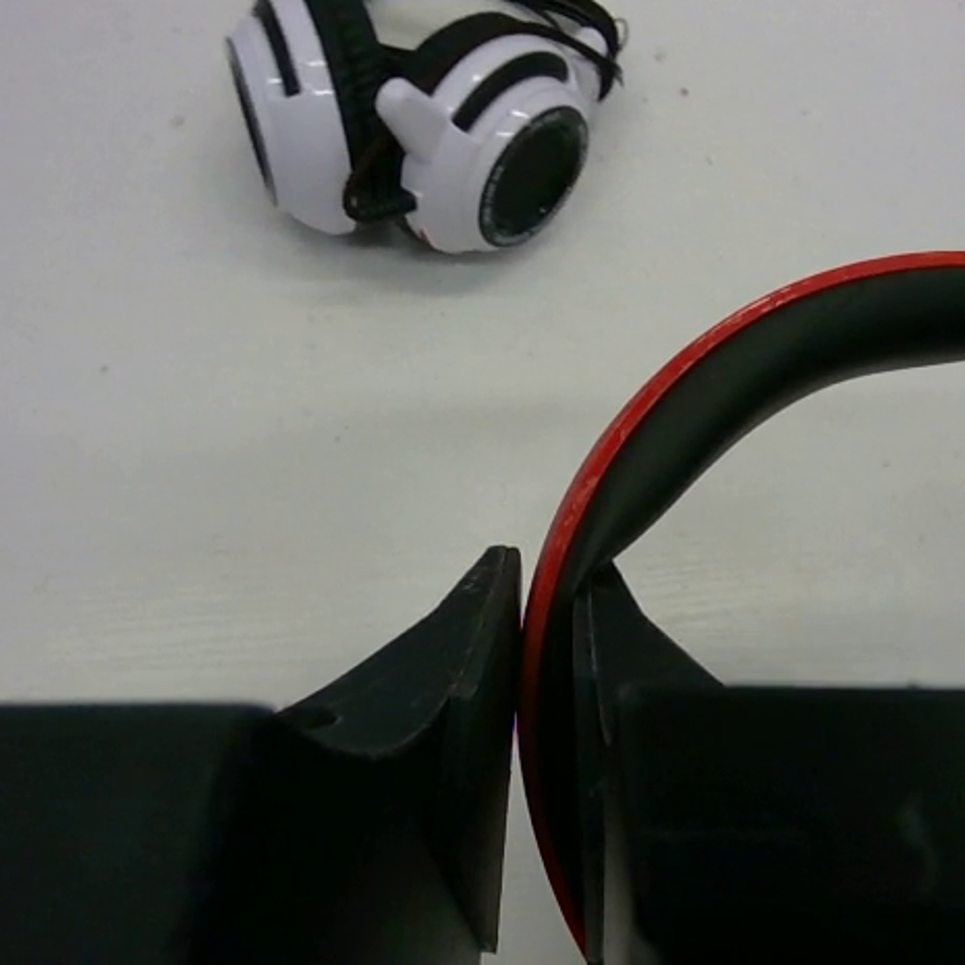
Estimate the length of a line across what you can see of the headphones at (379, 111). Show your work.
True size ~ 14.0 cm
Edges: (243, 111), (592, 111)
Size in the image = 592 - 243 = 349 px
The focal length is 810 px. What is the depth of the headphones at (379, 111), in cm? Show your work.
Depth = focal length * true size / size in the image = 810 * 14.0 / 349 = 32.5 cm
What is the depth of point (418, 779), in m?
0.061
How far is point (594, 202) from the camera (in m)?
0.409
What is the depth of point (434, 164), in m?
0.313
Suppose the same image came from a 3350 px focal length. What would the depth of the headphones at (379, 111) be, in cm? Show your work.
Depth = focal length * true size / size in the image = 3350 * 14.0 / 349 = 134.4 cm
